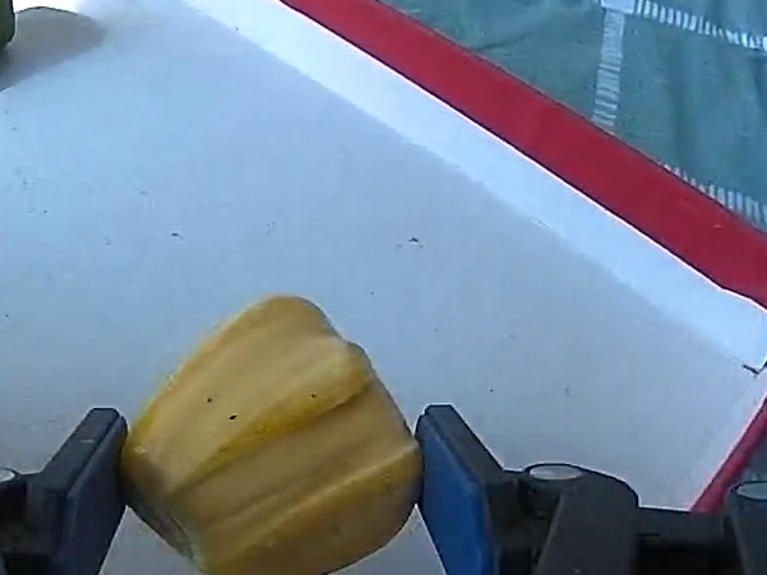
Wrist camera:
The real-world width of the yellow pepper is close to 3.9 centimetres.
The yellow pepper sits 12.5 centimetres from the camera.
